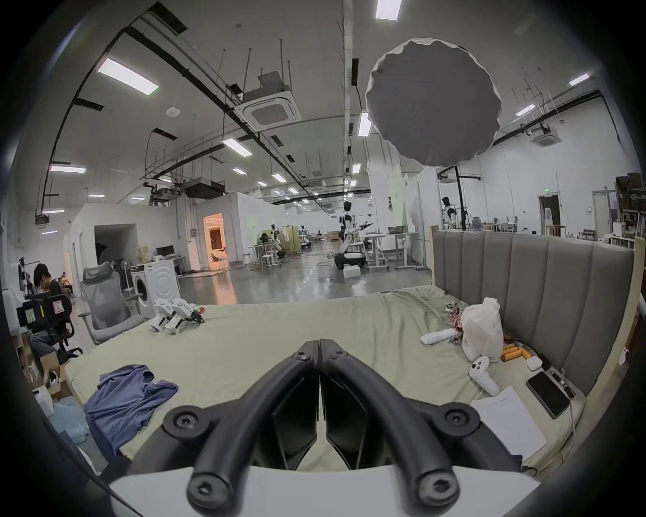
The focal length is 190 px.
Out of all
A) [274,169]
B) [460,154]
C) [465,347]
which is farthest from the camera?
[274,169]

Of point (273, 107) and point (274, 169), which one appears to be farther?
point (274, 169)

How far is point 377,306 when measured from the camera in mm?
962

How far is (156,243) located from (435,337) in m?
8.23

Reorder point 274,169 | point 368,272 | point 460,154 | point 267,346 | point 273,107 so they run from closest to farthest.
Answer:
point 267,346, point 460,154, point 273,107, point 368,272, point 274,169

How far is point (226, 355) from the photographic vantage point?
2.047 feet

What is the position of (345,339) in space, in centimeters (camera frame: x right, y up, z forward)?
(8.6, -31.0, 69.8)

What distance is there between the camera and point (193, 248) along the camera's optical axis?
6655 mm

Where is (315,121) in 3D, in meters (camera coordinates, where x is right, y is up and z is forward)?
(-0.264, 4.858, 5.621)

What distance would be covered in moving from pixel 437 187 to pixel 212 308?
293.6 centimetres

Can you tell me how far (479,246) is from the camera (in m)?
0.62

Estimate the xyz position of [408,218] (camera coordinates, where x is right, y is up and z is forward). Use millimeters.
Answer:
(1758, 824, 3621)

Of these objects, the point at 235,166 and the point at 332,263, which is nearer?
the point at 332,263

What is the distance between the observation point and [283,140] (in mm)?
6627

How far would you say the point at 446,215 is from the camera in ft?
13.73

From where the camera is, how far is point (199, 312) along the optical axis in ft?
3.51

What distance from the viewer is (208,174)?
6209 millimetres

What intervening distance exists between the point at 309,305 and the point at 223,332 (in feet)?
1.70

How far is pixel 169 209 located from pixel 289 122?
637.2 centimetres

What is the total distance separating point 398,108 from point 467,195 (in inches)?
349.19

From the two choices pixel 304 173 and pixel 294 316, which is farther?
pixel 304 173

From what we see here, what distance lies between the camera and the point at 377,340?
652 millimetres

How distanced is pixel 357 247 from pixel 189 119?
6.53m
